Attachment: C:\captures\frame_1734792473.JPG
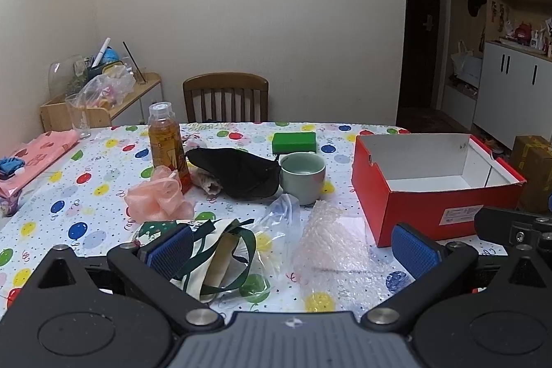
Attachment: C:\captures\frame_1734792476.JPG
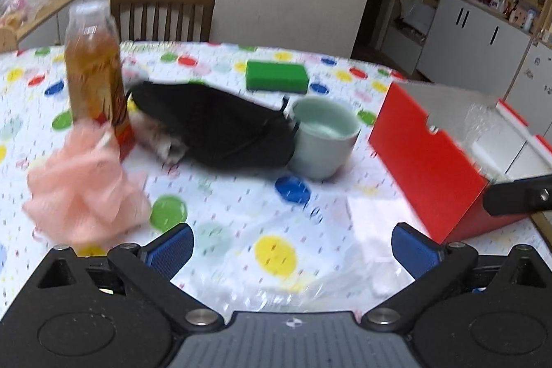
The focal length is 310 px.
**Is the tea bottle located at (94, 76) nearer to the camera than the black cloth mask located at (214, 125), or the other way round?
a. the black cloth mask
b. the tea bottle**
b. the tea bottle

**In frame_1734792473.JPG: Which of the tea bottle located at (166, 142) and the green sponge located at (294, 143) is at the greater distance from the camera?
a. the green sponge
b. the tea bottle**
a. the green sponge

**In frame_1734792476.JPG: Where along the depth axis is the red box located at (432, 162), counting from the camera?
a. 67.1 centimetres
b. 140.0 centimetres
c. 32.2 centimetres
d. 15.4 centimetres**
c. 32.2 centimetres

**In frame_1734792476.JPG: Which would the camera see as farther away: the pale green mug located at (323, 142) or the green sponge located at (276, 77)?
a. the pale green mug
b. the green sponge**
b. the green sponge

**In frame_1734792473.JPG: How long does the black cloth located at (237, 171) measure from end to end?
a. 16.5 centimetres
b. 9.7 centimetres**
a. 16.5 centimetres

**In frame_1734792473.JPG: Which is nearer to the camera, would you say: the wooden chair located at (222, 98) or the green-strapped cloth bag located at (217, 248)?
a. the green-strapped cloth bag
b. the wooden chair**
a. the green-strapped cloth bag

